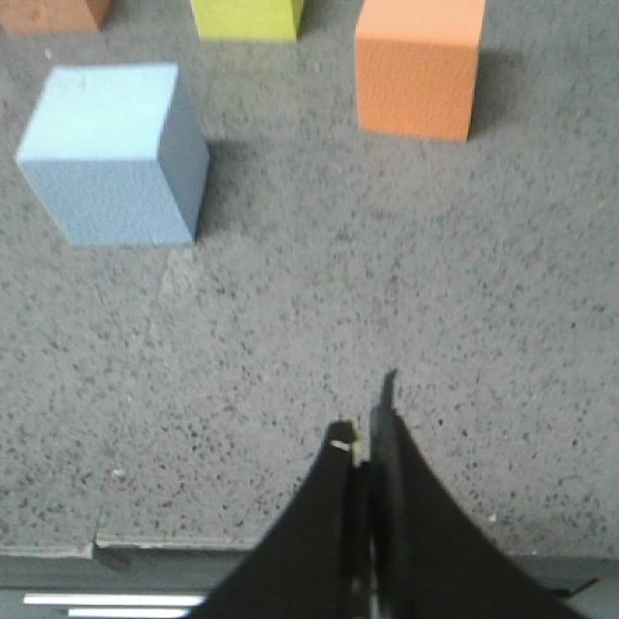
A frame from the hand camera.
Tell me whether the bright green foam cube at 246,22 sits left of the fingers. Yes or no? yes
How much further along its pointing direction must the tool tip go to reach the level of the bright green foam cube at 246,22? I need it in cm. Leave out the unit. 32.7
